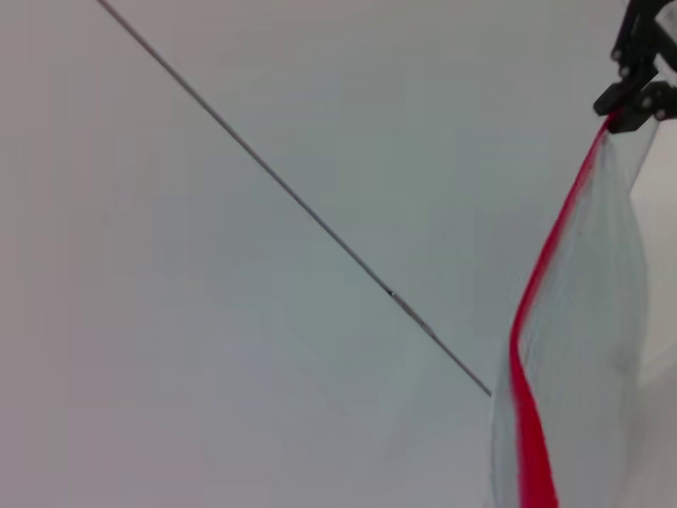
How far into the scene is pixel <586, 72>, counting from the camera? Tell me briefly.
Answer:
Close to 57.3cm.
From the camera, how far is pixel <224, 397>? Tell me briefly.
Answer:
35.5cm from the camera.
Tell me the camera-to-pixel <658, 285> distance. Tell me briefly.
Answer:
About 50.0cm.
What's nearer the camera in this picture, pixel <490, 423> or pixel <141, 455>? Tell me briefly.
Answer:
Closer: pixel <141, 455>
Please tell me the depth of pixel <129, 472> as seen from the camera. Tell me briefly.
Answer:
Roughly 32.4cm from the viewpoint.
